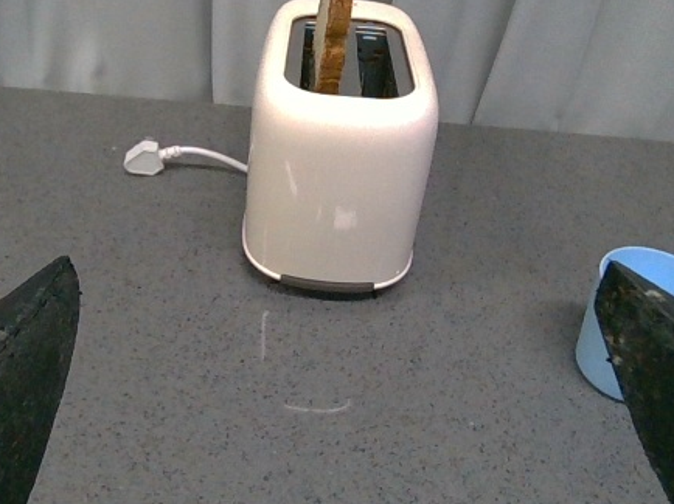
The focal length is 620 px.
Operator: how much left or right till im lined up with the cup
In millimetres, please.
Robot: right 261
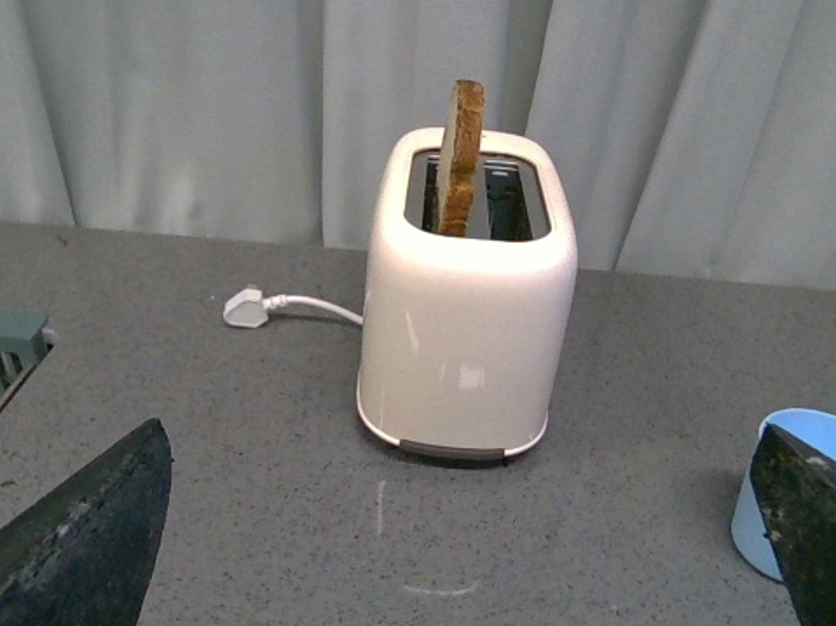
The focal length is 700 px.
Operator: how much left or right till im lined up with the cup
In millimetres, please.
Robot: right 260
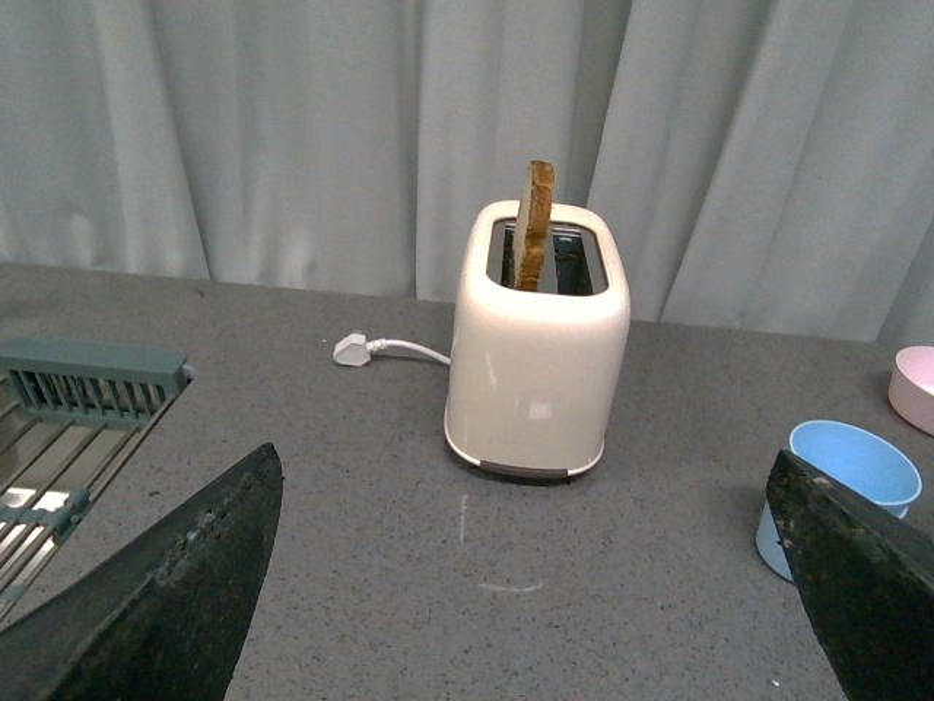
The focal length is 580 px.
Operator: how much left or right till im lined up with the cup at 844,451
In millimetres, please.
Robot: right 266
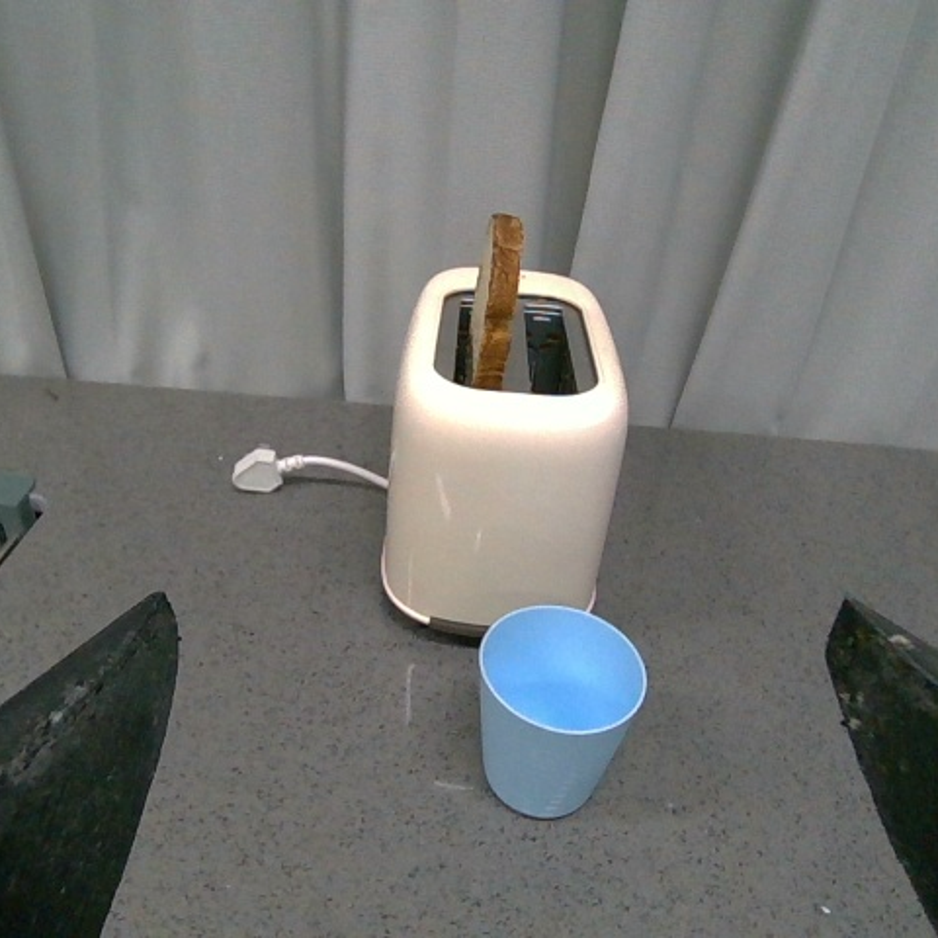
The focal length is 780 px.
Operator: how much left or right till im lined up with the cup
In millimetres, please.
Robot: right 63
